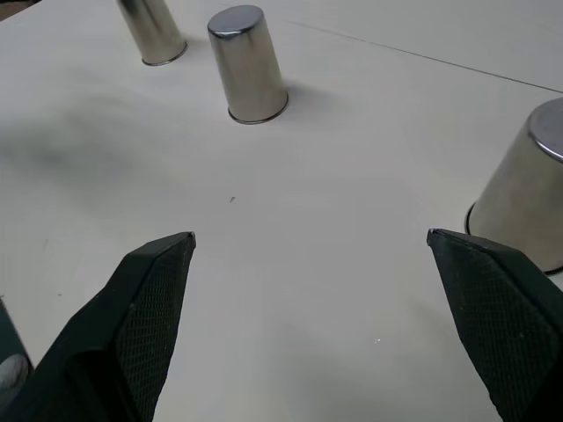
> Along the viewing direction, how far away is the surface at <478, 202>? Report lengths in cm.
That's 19.4cm.
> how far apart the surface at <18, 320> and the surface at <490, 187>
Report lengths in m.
Around 0.316m, point to point.
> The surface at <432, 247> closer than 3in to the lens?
no
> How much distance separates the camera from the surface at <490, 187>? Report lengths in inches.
Approximately 7.2in.
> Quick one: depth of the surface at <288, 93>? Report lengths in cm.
Close to 33.0cm.
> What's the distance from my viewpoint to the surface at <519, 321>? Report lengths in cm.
I'd estimate 6.4cm.
